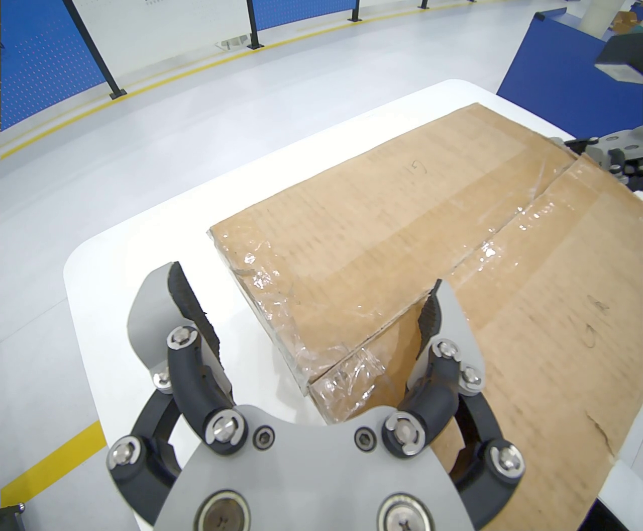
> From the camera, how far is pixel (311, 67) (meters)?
2.14
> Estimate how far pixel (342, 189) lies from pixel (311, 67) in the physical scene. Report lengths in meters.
2.66
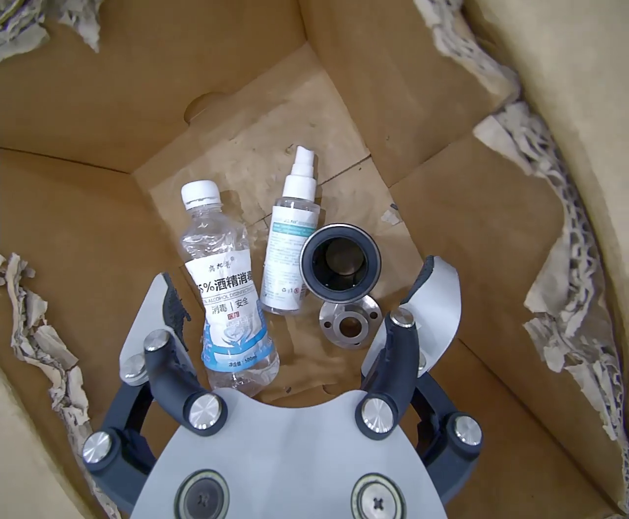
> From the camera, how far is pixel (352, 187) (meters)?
0.22
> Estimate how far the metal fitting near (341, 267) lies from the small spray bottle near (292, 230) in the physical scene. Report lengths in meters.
0.06
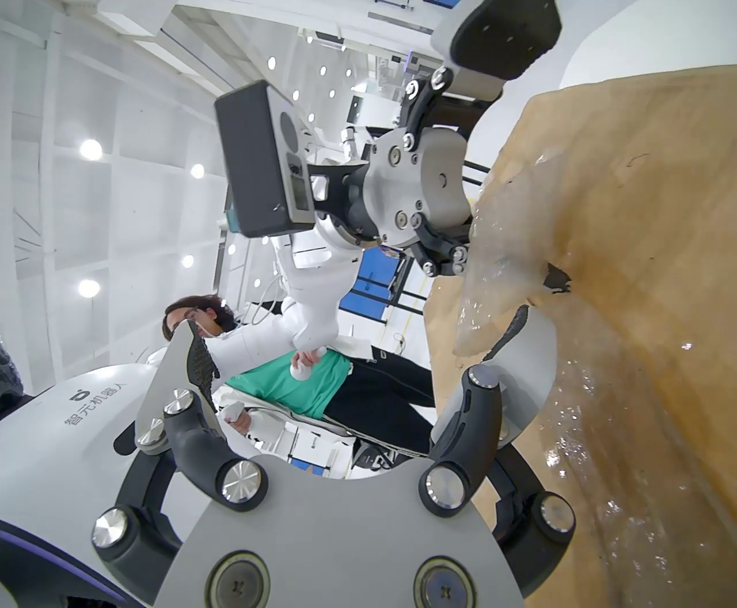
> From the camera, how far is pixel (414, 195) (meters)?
0.17
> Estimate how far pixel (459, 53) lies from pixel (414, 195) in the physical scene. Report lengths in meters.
0.07
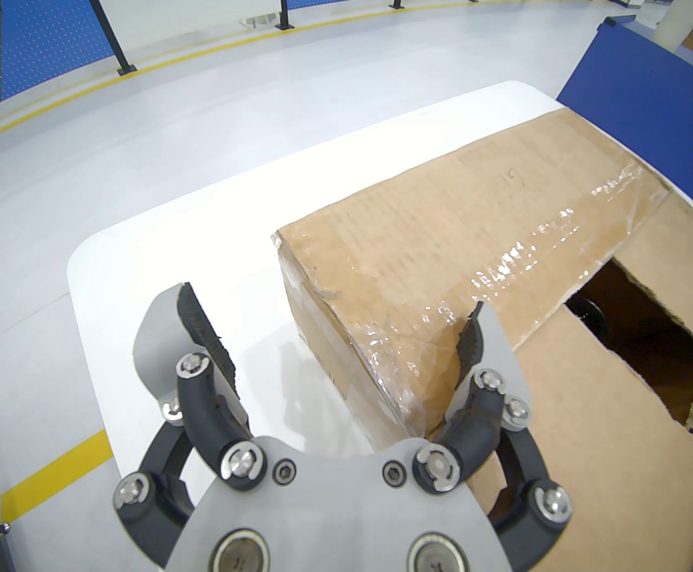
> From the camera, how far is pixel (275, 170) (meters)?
0.39
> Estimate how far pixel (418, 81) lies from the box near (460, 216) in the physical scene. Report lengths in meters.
2.41
